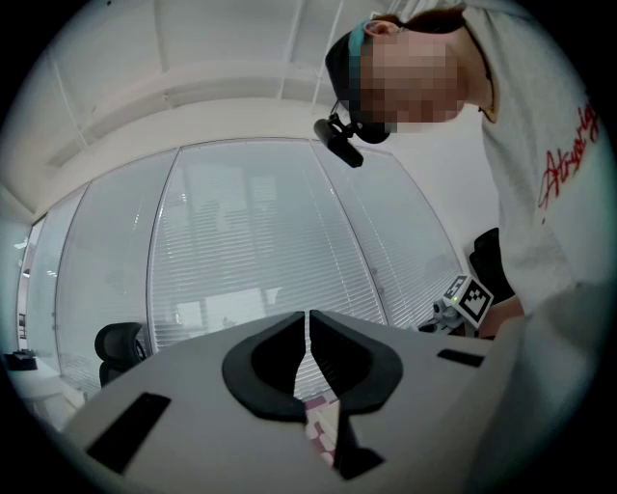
> Can you measure pixel <200, 138> to pixel <365, 171>, in centimetres? Answer in JSON.
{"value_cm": 143.7}
> Which sits further from the lens, pixel <193, 310> or pixel <365, 171>? Answer in JSON.
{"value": "pixel <365, 171>"}
> What's the range from the camera to pixel <262, 153>, in centimetres? Answer in JSON.
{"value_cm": 93.7}
> Need depth of pixel <401, 205> from the camera. [centimetres] Answer in JSON.
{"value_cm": 107.9}
> does pixel <305, 263> sit closer to the lens than pixel <200, 138> does
Answer in JSON.
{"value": true}
